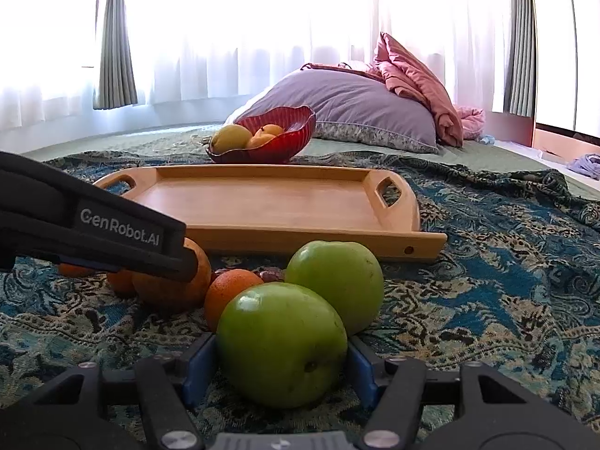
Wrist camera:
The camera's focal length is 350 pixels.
Input: Imagine the robot picked up the red ribbed bowl near (290, 145) and placed it at the green apple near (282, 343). Would it have moved the object closer to the camera or farther from the camera?
a: closer
b: farther
Output: a
Input: if the fingers only open to 3in, is the green apple too wide for them?
a: No
b: Yes
Output: a
Input: In this photo, would you say the red ribbed bowl near (290, 145) is down or up from the green apple?
a: up
b: down
Output: a
